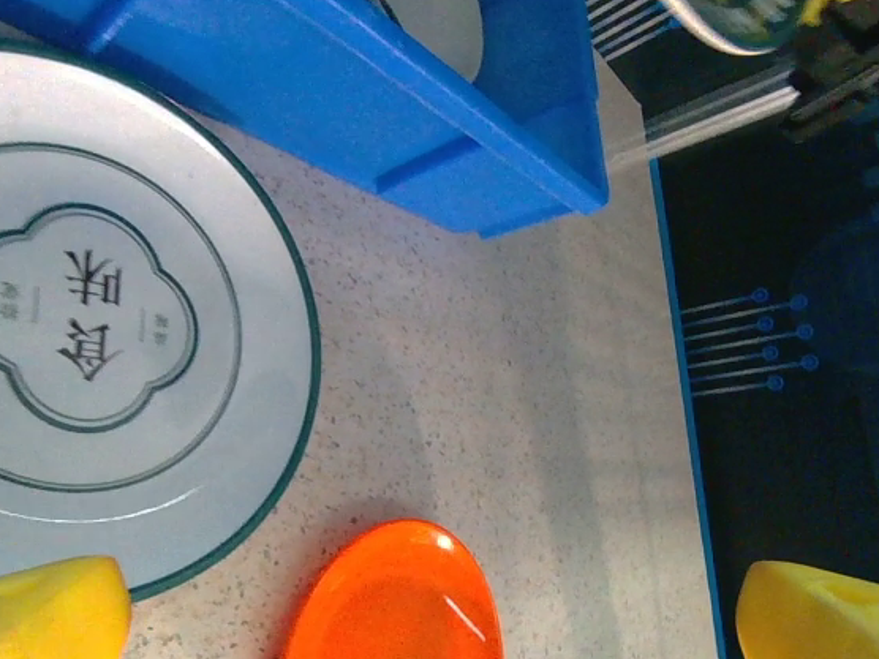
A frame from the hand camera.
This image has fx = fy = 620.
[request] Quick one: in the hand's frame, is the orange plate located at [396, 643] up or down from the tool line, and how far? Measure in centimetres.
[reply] Down 17.7 centimetres.
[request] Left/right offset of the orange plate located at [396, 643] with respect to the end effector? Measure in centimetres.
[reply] Left 1.6 centimetres.
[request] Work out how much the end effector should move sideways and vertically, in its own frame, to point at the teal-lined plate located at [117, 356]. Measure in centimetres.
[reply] Left 10.9 centimetres, down 2.0 centimetres.
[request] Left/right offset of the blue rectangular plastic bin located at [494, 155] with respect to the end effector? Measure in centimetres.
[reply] Right 2.8 centimetres.
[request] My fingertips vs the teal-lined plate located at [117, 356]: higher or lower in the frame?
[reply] Lower.
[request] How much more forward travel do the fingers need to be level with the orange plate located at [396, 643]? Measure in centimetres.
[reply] 13.2 centimetres.
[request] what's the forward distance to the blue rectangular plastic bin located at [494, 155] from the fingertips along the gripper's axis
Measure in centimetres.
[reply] 23.2 centimetres.
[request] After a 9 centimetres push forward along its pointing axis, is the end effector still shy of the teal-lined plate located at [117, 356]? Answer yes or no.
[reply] Yes.
